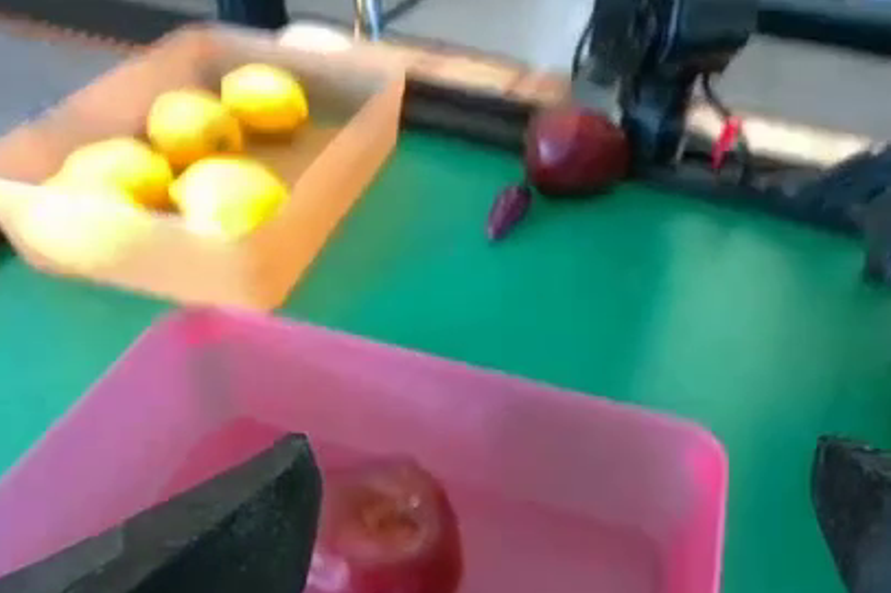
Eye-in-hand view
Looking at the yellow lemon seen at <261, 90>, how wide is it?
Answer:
I'd estimate 6.0 cm.
